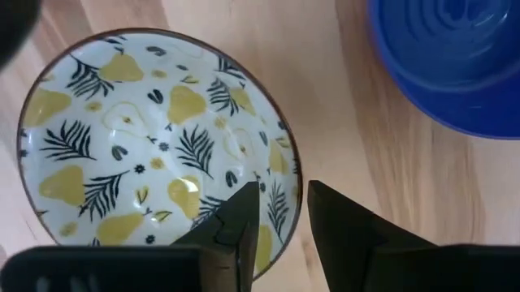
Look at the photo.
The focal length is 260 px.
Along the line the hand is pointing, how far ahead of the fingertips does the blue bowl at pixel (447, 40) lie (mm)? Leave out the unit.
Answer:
48
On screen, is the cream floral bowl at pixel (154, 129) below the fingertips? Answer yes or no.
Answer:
No.
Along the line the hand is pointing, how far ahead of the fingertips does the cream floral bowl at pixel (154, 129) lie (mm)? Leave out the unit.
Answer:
44
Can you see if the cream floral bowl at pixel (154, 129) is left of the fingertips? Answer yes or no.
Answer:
Yes.
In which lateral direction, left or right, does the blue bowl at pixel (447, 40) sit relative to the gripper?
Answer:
right
